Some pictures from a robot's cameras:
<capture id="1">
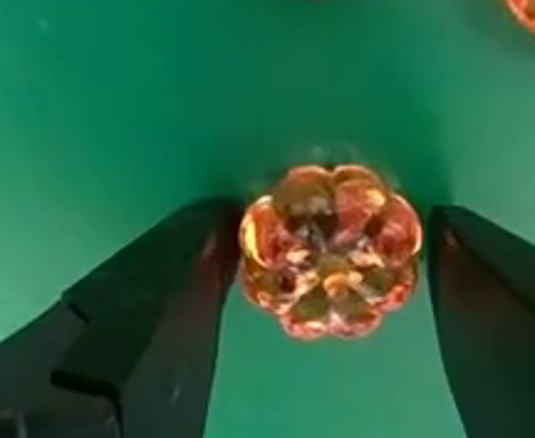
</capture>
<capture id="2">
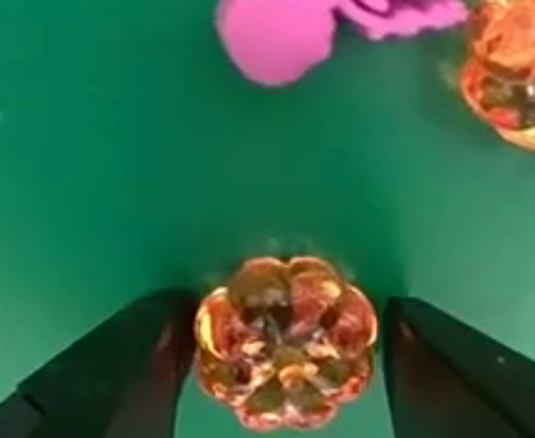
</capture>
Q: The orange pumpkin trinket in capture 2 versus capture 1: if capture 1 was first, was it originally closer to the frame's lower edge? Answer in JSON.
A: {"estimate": "no"}
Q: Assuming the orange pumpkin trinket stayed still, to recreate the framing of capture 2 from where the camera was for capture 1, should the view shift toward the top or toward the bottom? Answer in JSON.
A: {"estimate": "toward the top"}
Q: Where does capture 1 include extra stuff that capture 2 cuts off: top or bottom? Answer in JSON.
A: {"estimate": "bottom"}
